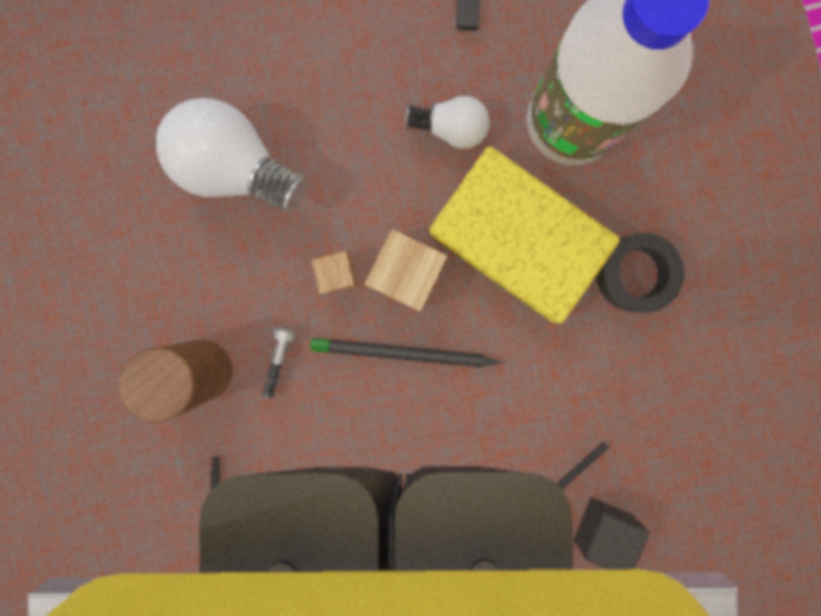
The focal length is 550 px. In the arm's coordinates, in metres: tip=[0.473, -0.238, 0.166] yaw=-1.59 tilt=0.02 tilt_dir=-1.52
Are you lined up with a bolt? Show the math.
Bolt: at (276, 359)
Where the gripper would land: (420, 380)
Error right in the image ~ -0.090 m
Error up in the image ~ 0.015 m
Image right, in the arm's axes = (cos(yaw), sin(yaw)) = (cos(-1.59), sin(-1.59)) = (-0.019, -1.000)
Image up, in the arm's axes = (-sin(yaw), cos(yaw)) = (1.000, -0.019)
Move = error right * image right + error up * image up = -0.090 * (-0.019, -1.000) + 0.015 * (1.000, -0.019) = (0.017, 0.090) m
Goal = tip + move = (0.473, -0.238) + (0.017, 0.090) = (0.490, -0.148) m
Length of the move = sqrt(0.017**2 + 0.090**2) = 0.092 m
Lined up (within 0.02 m)? 0.092 >= 0.02, so no
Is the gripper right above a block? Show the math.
Block: at (335, 273)
Where the gripper would land: (420, 380)
Error right in the image ~ -0.052 m
Error up in the image ~ 0.069 m
Image right, in the arm's axes = (cos(yaw), sin(yaw)) = (cos(-1.59), sin(-1.59)) = (-0.019, -1.000)
Image up, in the arm's axes = (-sin(yaw), cos(yaw)) = (1.000, -0.019)
Move = error right * image right + error up * image up = -0.052 * (-0.019, -1.000) + 0.069 * (1.000, -0.019) = (0.070, 0.051) m
Goal = tip + move = (0.473, -0.238) + (0.070, 0.051) = (0.543, -0.187) m
Length of the move = sqrt(0.070**2 + 0.051**2) = 0.087 m
Lined up (within 0.02 m)? 0.087 >= 0.02, so no
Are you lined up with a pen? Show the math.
Pen: at (401, 352)
Where the gripper would land: (420, 380)
Error right in the image ~ -0.012 m
Error up in the image ~ 0.019 m
Image right, in the arm's axes = (cos(yaw), sin(yaw)) = (cos(-1.59), sin(-1.59)) = (-0.019, -1.000)
Image up, in the arm's axes = (-sin(yaw), cos(yaw)) = (1.000, -0.019)
Move = error right * image right + error up * image up = -0.012 * (-0.019, -1.000) + 0.019 * (1.000, -0.019) = (0.019, 0.012) m
Goal = tip + move = (0.473, -0.238) + (0.019, 0.012) = (0.492, -0.226) m
Length of the move = sqrt(0.019**2 + 0.012**2) = 0.022 m
Lined up (within 0.02 m)? 0.022 >= 0.02, so no
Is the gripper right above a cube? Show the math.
Cube: at (406, 270)
Where the gripper would land: (420, 380)
Error right in the image ~ -0.007 m
Error up in the image ~ 0.071 m
Image right, in the arm's axes = (cos(yaw), sin(yaw)) = (cos(-1.59), sin(-1.59)) = (-0.019, -1.000)
Image up, in the arm's axes = (-sin(yaw), cos(yaw)) = (1.000, -0.019)
Move = error right * image right + error up * image up = -0.007 * (-0.019, -1.000) + 0.071 * (1.000, -0.019) = (0.071, 0.006) m
Goal = tip + move = (0.473, -0.238) + (0.071, 0.006) = (0.544, -0.232) m
Length of the move = sqrt(0.071**2 + 0.006**2) = 0.071 m
Lined up (within 0.02 m)? 0.071 >= 0.02, so no
